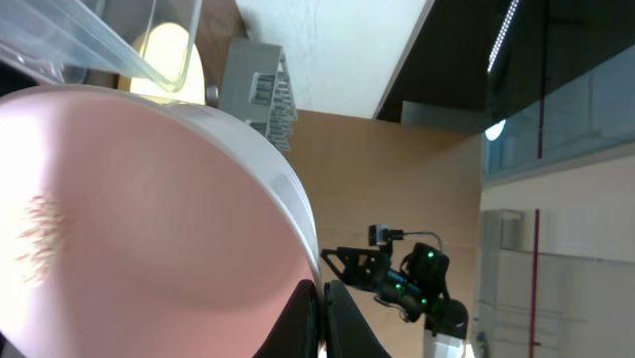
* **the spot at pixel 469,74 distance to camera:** 89.7cm
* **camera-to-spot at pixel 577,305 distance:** 218.7cm
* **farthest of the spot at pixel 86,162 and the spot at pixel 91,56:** the spot at pixel 91,56
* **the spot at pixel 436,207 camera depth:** 115.6cm
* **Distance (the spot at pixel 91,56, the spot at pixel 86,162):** 12.1cm
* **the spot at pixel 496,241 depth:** 279.3cm
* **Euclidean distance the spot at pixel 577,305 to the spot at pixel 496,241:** 71.3cm
